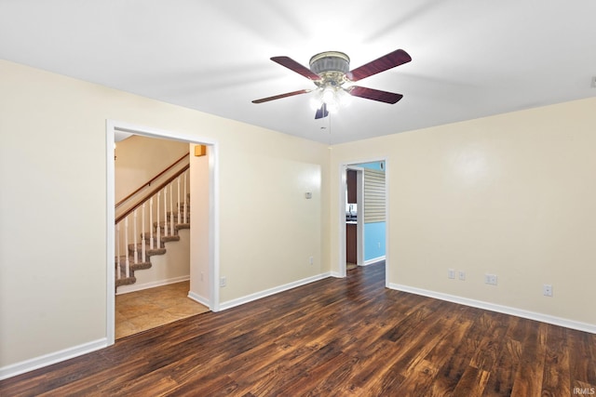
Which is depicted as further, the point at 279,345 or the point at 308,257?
the point at 308,257

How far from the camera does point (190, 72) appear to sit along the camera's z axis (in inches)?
93.2

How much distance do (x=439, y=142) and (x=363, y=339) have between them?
2.80 metres

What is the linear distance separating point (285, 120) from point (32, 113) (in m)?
2.45

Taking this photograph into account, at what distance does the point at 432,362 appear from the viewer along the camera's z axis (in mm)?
2346

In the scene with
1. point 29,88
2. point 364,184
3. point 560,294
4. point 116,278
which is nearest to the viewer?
point 29,88

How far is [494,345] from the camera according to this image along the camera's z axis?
2607mm

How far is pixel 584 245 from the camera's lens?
9.59 ft

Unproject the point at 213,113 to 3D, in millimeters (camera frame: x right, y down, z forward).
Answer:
(-1025, -1030, 3424)

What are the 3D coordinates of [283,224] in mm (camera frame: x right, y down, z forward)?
(-221, 399, 4305)

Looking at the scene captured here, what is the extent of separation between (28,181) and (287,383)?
2573 millimetres

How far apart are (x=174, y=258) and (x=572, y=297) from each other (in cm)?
530

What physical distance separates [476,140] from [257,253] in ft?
10.7

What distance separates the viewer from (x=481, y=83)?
2541 mm

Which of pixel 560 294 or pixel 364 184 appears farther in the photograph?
pixel 364 184

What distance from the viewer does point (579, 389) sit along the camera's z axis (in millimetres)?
1994

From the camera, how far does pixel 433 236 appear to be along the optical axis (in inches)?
156

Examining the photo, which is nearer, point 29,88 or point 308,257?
point 29,88

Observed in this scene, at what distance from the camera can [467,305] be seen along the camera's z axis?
363 cm

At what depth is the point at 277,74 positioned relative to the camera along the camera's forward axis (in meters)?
2.37

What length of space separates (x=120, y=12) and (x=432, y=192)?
3.89 m

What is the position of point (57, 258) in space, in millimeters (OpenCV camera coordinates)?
(-2034, 511, 2379)

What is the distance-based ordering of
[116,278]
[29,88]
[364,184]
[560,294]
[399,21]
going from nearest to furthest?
[399,21] < [29,88] < [560,294] < [116,278] < [364,184]
